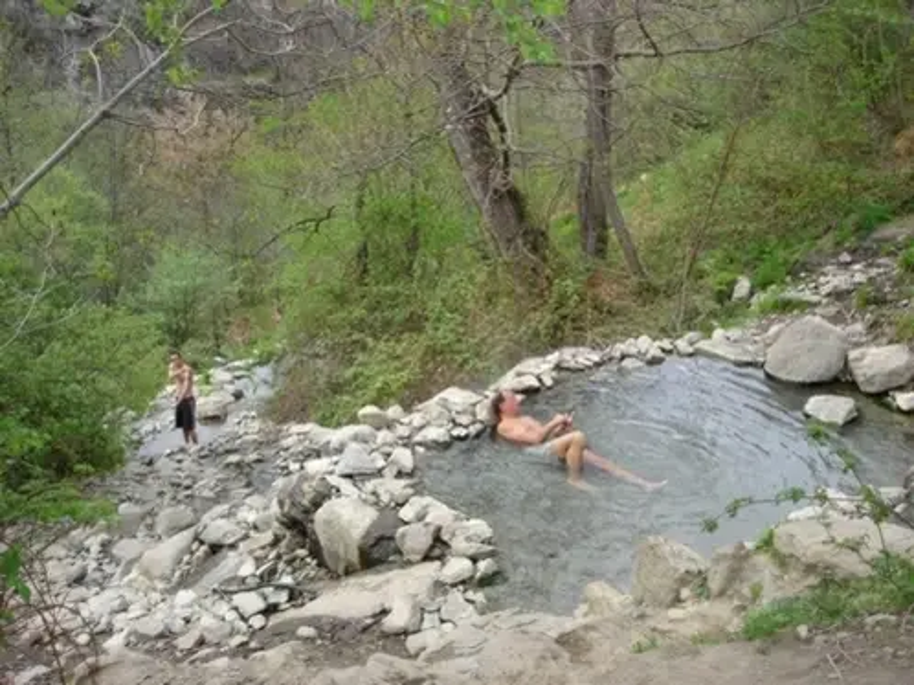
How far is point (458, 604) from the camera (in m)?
5.83
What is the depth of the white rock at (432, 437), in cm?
878.9
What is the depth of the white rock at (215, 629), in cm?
603.5
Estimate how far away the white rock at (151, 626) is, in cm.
631.6
